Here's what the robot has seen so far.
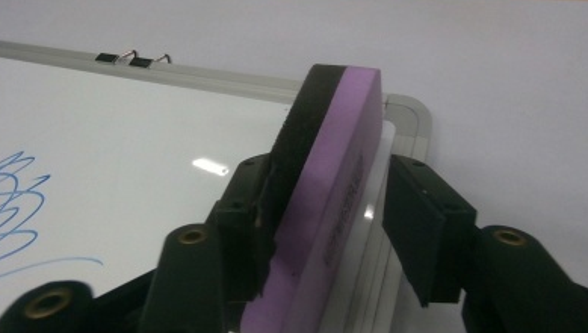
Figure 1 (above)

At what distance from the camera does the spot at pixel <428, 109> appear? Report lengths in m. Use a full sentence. The spot at pixel <428, 109> sits 0.171 m from the camera.
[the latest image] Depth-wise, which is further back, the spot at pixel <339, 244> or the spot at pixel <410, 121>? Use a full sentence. For the spot at pixel <339, 244> versus the spot at pixel <410, 121>, the deeper object is the spot at pixel <410, 121>.
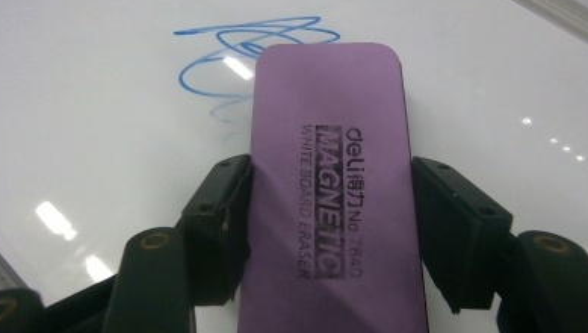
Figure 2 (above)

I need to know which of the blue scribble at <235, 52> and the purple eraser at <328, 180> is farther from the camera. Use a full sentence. Comparing the blue scribble at <235, 52> with the purple eraser at <328, 180>, the object at greater depth is the blue scribble.
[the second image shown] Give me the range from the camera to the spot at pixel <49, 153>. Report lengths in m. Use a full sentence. The spot at pixel <49, 153> is at a depth of 0.132 m.
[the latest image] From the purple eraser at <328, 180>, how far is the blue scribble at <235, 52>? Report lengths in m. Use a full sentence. The distance separating the purple eraser at <328, 180> and the blue scribble at <235, 52> is roughly 0.089 m.
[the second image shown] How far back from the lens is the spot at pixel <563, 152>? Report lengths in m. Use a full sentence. The estimated depth of the spot at pixel <563, 152> from the camera is 0.134 m.
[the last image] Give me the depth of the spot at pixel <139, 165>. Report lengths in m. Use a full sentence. From where the picture was taken, the spot at pixel <139, 165> is about 0.131 m away.
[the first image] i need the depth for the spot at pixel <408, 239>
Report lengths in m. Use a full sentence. The spot at pixel <408, 239> is at a depth of 0.085 m.
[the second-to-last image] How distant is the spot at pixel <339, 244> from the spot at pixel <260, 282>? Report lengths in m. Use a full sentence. The Euclidean distance from the spot at pixel <260, 282> to the spot at pixel <339, 244> measures 0.063 m.
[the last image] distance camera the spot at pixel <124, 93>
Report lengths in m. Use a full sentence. Measured from the camera, the spot at pixel <124, 93> is 0.141 m away.
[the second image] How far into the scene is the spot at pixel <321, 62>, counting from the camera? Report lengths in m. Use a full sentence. The camera sees the spot at pixel <321, 62> at a depth of 0.099 m.
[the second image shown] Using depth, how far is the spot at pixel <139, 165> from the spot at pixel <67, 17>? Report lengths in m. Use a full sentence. A straight line from the spot at pixel <139, 165> to the spot at pixel <67, 17> would be 0.086 m long.
